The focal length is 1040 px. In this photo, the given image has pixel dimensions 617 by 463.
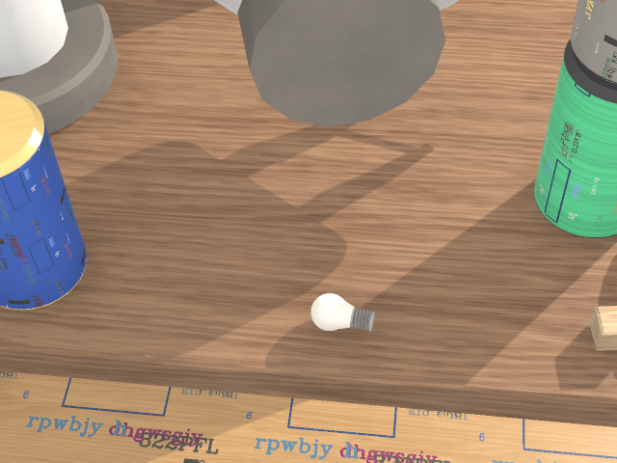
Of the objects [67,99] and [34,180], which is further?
[67,99]

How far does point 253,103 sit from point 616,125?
0.854 ft

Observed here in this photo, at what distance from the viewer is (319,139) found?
692 mm

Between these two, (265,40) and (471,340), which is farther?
(471,340)

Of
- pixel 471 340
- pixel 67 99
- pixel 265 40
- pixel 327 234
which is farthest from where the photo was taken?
pixel 67 99

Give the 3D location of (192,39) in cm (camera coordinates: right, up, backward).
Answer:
(-8.5, 14.0, -75.7)

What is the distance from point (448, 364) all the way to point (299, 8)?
0.700 ft

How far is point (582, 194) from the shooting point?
60.2 cm

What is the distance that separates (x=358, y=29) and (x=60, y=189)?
0.184 meters

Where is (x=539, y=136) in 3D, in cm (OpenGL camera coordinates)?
(15.3, 6.3, -68.8)

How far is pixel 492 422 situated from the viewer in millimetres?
1402

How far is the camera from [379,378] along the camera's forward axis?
0.579 m

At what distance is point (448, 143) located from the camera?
687 mm

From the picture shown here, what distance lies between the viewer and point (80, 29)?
71.4 cm

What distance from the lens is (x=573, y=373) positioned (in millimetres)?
577

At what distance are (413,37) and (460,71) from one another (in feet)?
0.609

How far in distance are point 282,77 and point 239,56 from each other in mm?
196

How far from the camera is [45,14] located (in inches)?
26.55

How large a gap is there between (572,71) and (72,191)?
320mm

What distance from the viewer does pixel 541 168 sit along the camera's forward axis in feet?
2.060

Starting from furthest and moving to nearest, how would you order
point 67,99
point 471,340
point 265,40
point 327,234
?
1. point 67,99
2. point 327,234
3. point 471,340
4. point 265,40

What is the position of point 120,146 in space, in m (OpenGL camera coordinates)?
(-0.125, 0.057, -0.693)
